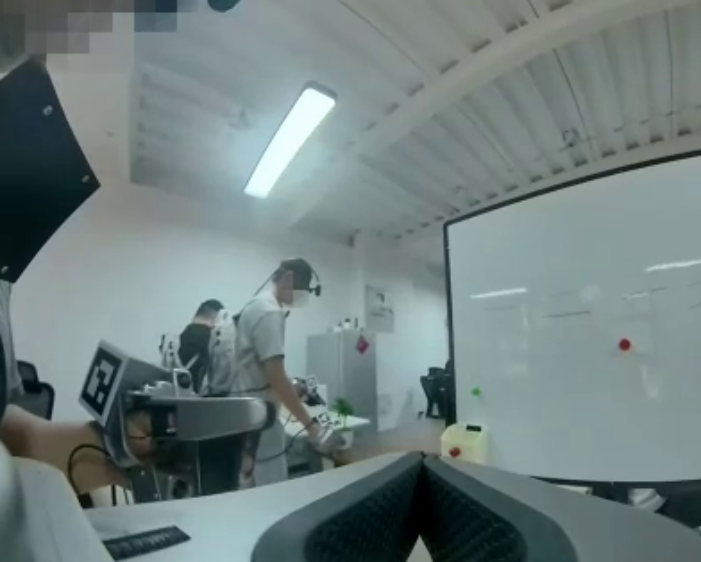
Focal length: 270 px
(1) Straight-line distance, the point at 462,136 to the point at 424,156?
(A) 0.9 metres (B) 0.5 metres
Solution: B
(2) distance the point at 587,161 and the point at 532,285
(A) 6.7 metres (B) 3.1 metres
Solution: B
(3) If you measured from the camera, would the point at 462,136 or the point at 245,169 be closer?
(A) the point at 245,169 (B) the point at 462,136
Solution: B
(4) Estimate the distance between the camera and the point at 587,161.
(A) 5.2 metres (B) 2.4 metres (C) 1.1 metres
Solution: B
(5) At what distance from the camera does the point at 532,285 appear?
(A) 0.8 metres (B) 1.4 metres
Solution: A
